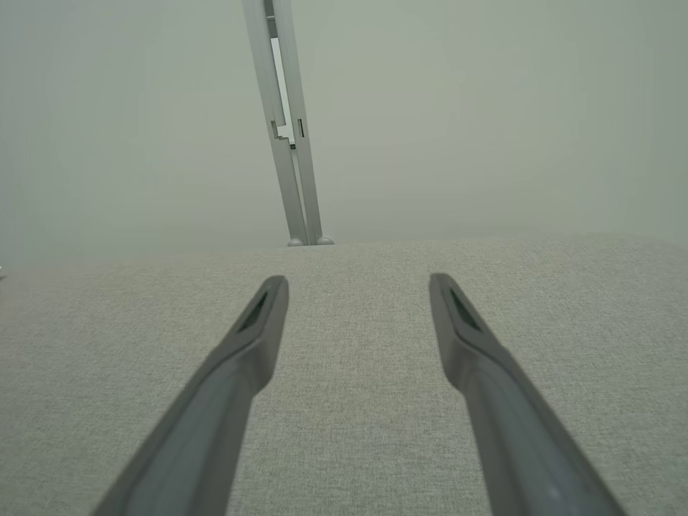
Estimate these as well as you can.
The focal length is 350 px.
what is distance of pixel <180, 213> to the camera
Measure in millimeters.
approximately 819 millimeters

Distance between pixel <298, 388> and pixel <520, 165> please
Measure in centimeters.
approximately 65.3 centimeters

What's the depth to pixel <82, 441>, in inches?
approximately 9.8 inches

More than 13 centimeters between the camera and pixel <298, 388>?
yes

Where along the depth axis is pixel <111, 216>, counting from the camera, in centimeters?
approximately 83.7 centimeters

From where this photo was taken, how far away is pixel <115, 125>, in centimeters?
approximately 73.1 centimeters

